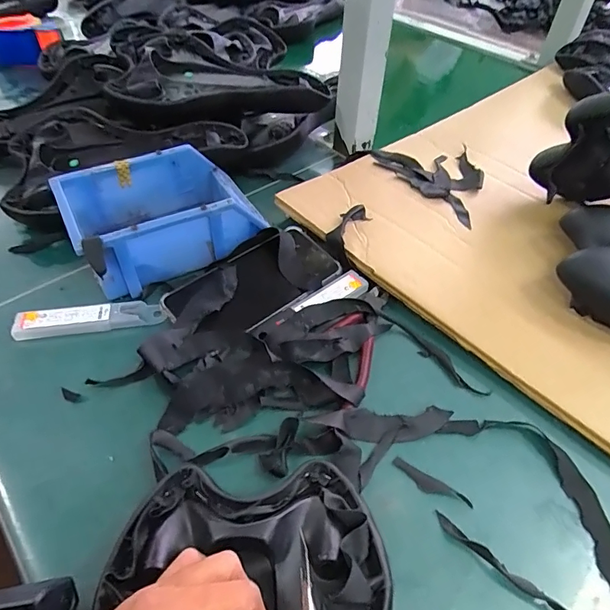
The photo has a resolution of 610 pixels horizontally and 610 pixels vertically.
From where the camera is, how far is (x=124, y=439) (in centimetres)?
34.0

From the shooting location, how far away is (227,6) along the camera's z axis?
93.5 cm

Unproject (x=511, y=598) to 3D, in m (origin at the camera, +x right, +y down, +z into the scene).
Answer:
(0.127, 0.181, 0.277)

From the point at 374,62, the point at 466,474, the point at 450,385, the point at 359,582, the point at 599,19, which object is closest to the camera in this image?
the point at 359,582

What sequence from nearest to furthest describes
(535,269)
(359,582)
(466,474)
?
1. (359,582)
2. (466,474)
3. (535,269)

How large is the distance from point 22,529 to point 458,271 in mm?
414

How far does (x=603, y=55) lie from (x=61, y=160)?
85.8 centimetres

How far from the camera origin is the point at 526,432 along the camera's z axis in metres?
0.350

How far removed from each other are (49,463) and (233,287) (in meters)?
0.201

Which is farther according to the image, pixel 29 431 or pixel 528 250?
pixel 528 250

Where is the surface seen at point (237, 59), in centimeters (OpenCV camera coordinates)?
(-9.3, -33.6, 61.8)

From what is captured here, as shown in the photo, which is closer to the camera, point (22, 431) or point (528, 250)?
point (22, 431)

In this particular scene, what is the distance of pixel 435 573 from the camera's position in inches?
11.30

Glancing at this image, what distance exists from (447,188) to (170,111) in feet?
1.124

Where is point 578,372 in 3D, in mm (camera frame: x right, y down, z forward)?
(230, 57, 378)

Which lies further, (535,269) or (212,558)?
(535,269)

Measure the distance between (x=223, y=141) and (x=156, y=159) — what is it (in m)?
0.086

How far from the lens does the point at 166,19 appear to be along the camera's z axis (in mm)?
751

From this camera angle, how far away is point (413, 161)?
0.574m

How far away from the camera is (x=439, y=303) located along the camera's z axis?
42.2 cm

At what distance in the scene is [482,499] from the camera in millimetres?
318

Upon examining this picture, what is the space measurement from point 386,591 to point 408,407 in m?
0.150

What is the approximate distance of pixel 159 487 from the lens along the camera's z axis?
0.933 feet
